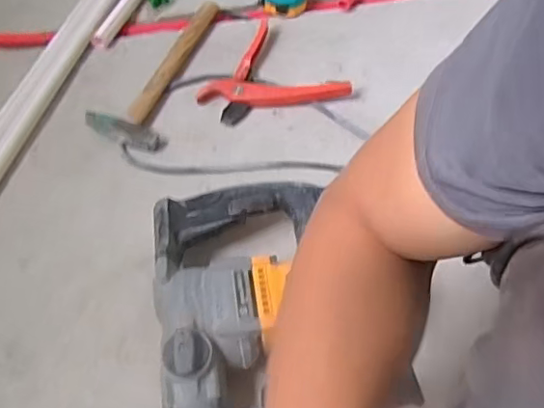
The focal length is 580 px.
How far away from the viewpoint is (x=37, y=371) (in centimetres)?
60.1

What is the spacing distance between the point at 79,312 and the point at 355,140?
16.12 inches

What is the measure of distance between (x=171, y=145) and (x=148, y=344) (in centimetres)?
29.0

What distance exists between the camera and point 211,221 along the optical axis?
629 millimetres

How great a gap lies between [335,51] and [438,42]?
0.523 feet

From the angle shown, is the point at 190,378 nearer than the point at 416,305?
No

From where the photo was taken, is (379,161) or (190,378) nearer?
(379,161)

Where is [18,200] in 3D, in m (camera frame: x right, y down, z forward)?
(-0.324, -0.005, 0.736)

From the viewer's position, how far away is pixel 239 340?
0.54 metres

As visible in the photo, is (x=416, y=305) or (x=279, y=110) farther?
(x=279, y=110)

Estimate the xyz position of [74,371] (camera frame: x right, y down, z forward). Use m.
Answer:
(-0.205, 0.175, 0.598)

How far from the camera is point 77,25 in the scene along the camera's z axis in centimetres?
93.5

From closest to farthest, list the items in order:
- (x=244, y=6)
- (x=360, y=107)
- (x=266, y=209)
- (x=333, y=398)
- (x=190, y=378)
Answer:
1. (x=333, y=398)
2. (x=190, y=378)
3. (x=266, y=209)
4. (x=360, y=107)
5. (x=244, y=6)

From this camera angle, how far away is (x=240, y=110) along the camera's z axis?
0.81 metres

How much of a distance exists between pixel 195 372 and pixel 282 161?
33.0 centimetres

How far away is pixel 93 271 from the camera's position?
67.4cm

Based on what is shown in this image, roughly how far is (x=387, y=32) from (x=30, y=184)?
57.3 cm

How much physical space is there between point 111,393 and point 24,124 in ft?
1.38

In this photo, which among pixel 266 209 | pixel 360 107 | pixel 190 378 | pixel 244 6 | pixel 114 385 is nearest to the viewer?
pixel 190 378

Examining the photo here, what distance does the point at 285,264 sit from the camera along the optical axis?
0.58 m

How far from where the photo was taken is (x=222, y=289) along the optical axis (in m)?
0.56

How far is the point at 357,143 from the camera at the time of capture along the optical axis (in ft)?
2.54

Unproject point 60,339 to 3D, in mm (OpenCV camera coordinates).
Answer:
(-228, 145, 618)
